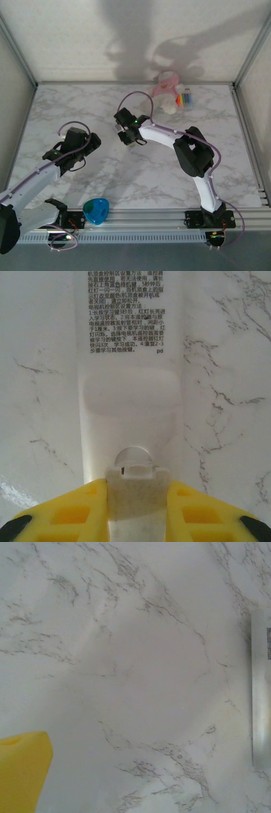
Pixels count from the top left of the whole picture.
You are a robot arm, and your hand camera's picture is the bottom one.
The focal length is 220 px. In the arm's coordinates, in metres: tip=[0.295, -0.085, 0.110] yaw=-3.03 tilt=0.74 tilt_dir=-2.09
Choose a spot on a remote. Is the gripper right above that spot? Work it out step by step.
Remote: at (269, 683)
Where the gripper would land: (105, 718)
Error right in the picture ≈ 0.174 m
Error up in the picture ≈ 0.032 m
Picture right, in the arm's axes = (cos(yaw), sin(yaw)) = (cos(-3.03), sin(-3.03)) = (-0.994, -0.111)
Picture up, in the arm's axes = (-sin(yaw), cos(yaw)) = (0.111, -0.994)
Move = error right × picture right + error up × picture up = 0.174 × (-0.994, -0.111) + 0.032 × (0.111, -0.994) = (-0.169, -0.051) m
Goal = tip + move = (0.295, -0.085) + (-0.169, -0.051) = (0.126, -0.136) m
Length of the move = √((-0.169)² + (-0.051)²) = 0.177 m
Lined up (within 0.02 m)? 0.177 ≥ 0.02, so no
